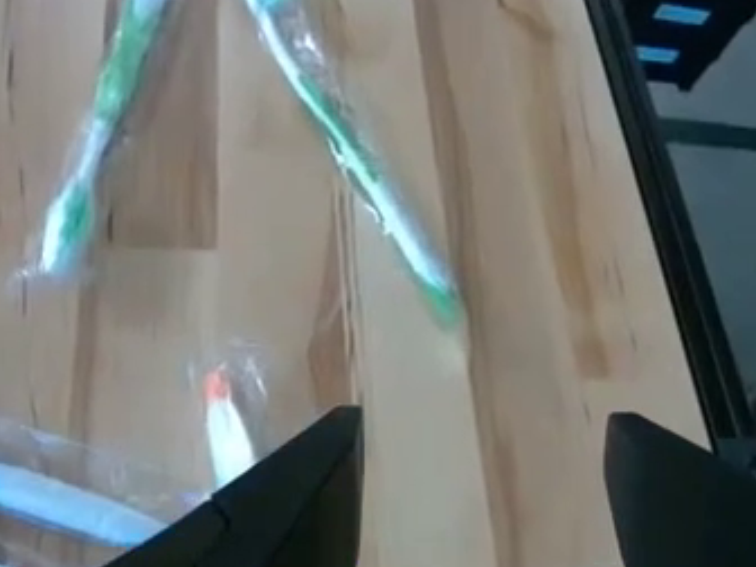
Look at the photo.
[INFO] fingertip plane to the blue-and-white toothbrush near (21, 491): 80 mm.
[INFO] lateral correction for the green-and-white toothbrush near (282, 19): Left.
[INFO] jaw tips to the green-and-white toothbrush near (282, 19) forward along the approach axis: 238 mm.
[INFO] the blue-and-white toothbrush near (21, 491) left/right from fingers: 123 mm left.
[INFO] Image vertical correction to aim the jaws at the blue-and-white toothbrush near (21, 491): Down.
